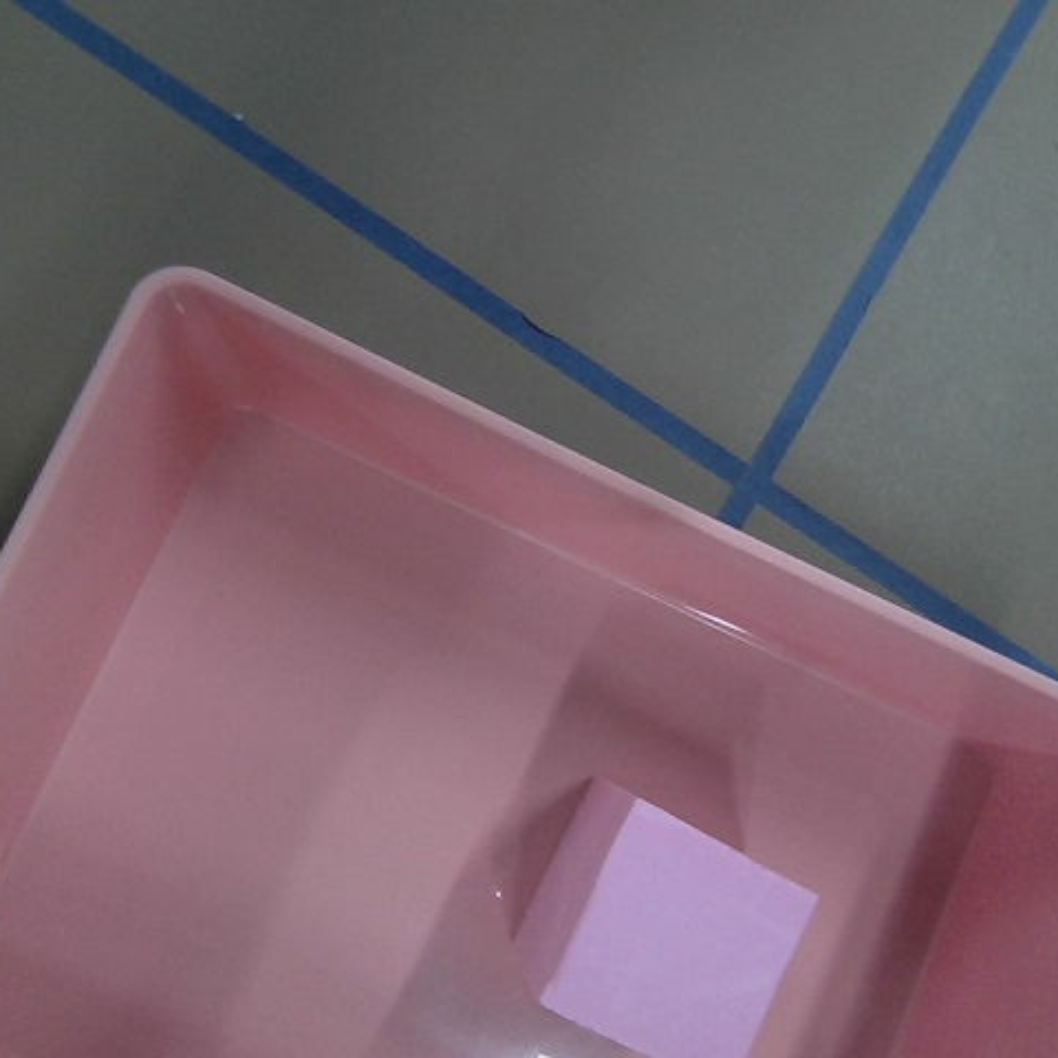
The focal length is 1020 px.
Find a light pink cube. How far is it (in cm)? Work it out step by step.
Position in the image: (668, 955)
Edges: (547, 880), (772, 996)
Apparent span = √((772 − 547)² + (996 − 880)²) = 253 px
True span ≈ 7.7 cm
Depth = focal length × true span ÷ apparent span = 1020 × 7.7 ÷ 253 = 31.0 cm
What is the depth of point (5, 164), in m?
0.357
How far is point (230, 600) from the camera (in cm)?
34.8
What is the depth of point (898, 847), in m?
0.365
